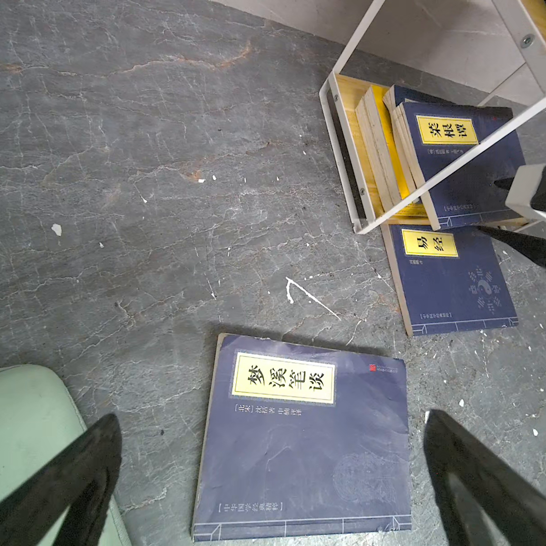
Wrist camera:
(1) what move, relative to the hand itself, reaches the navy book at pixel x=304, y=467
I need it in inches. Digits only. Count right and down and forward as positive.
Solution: [+1.0, +6.4, +3.5]
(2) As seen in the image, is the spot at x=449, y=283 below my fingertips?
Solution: no
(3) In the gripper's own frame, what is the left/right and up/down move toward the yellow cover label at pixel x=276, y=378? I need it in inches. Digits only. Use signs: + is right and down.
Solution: [+0.2, +4.4]
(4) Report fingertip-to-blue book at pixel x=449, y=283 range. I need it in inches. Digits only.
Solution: 14.1
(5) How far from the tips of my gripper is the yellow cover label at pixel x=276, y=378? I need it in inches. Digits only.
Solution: 6.6
